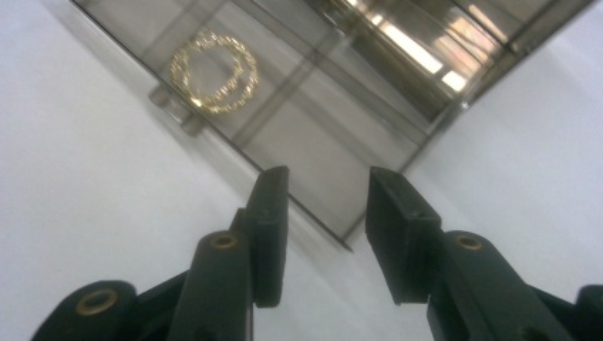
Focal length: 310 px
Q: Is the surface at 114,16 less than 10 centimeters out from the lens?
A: nope
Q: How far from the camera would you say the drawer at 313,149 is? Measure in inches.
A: 7.3 inches
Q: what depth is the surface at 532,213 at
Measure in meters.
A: 0.189 meters
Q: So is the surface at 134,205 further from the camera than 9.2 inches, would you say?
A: nope
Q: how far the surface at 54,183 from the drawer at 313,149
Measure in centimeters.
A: 13.9 centimeters
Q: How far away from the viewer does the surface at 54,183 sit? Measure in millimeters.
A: 159 millimeters
